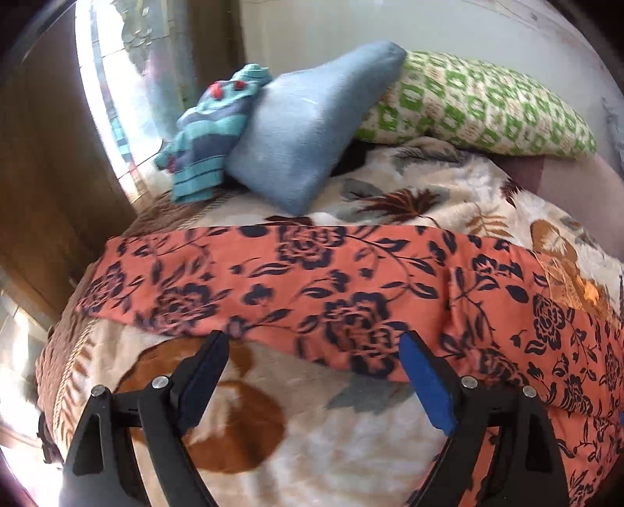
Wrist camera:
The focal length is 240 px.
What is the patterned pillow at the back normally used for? It is normally used to rest your head on while lying down.
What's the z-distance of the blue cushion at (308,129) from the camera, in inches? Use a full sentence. The camera sees the blue cushion at (308,129) at a depth of 9.8 inches.
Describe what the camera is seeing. The camera looks over a bed or similar soft surface covered with a leaf-patterned blanket, with a long piece of floral fabric spread across it. Pillows and a bundled striped item sit towards the back, and a bright window is on the left. Two dark gripper fingers reach in from the bottom of the view.
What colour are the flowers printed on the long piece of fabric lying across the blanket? The printed flowers are dark navy or black.
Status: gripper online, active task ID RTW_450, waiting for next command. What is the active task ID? The active task ID is RTW_450.
